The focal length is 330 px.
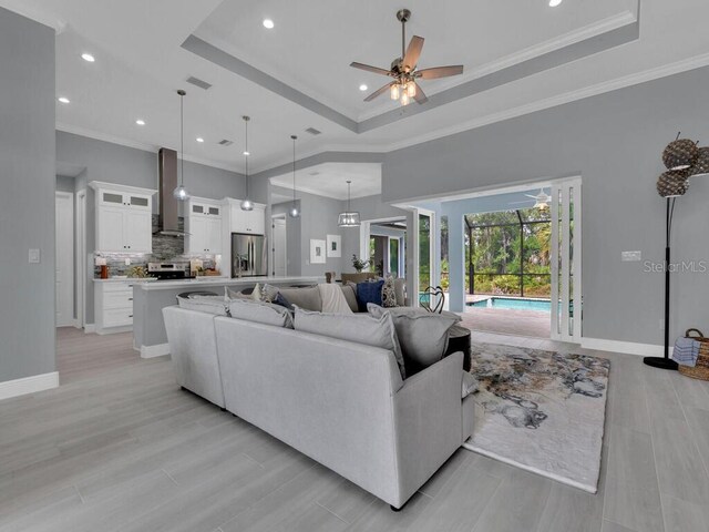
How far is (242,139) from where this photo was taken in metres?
6.10

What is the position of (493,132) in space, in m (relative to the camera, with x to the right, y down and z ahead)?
(2.12, -2.03, 5.08)

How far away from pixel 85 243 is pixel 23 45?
379 centimetres

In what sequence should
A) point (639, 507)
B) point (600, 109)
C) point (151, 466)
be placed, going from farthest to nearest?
point (600, 109), point (151, 466), point (639, 507)

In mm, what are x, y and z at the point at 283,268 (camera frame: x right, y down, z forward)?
(-2174, 84, 10148)

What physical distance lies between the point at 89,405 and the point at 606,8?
593cm

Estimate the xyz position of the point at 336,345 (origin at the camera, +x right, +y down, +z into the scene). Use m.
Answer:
(-0.09, 0.40, 1.69)

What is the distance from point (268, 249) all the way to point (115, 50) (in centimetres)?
486

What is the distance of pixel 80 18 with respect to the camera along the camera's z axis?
3100 mm

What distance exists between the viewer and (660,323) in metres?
3.94

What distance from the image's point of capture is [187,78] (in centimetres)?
409

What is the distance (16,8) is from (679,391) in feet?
22.1

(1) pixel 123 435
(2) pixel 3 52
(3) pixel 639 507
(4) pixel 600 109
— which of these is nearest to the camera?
(3) pixel 639 507

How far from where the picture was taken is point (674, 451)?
2.00 m

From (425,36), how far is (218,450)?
4324mm

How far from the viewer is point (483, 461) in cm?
193

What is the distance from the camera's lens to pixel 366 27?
3484 mm

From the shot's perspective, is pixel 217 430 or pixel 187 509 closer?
pixel 187 509

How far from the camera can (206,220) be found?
23.6ft

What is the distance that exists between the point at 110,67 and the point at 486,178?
518cm

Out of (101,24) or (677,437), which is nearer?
(677,437)

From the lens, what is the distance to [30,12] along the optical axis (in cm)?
301

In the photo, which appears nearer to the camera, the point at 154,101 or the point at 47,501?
the point at 47,501
